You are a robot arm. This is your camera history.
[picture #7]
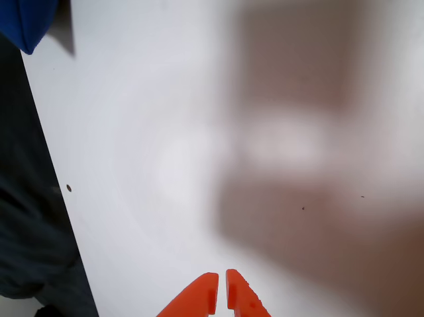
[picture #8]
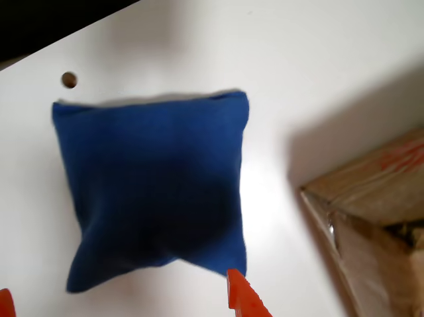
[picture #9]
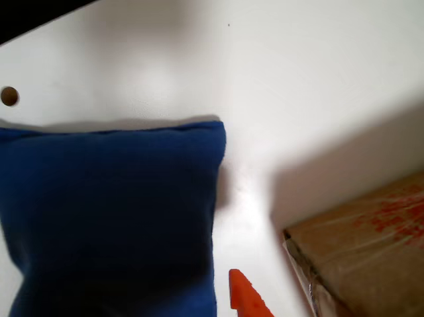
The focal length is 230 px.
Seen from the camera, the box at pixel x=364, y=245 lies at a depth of 3.0 inches.
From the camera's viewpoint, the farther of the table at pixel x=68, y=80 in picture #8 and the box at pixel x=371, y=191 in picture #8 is the table.
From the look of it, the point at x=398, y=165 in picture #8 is 3.6 inches from the camera.
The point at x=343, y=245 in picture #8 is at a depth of 3.7 inches.
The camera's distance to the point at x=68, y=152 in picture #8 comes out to 4.4 inches.
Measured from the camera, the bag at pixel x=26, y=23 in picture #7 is 4.1 inches away.
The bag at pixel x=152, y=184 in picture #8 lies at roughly 4.4 inches from the camera.
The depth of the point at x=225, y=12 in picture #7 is 3.0 inches.
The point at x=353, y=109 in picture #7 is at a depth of 2.7 inches.
